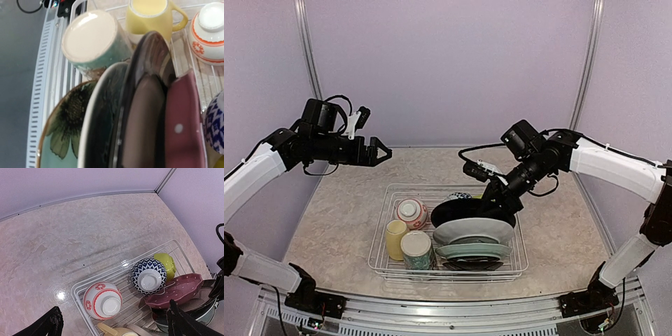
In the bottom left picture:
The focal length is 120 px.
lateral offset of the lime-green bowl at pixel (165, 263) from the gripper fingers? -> 16.8 cm right
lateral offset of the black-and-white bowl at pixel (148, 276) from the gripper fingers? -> 9.9 cm right
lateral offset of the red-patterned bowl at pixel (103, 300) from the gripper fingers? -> 2.1 cm left
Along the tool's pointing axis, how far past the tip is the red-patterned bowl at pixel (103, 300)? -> roughly 13.6 cm
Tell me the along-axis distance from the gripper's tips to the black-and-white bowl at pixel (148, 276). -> roughly 19.6 cm
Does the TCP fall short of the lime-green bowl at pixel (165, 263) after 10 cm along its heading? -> yes
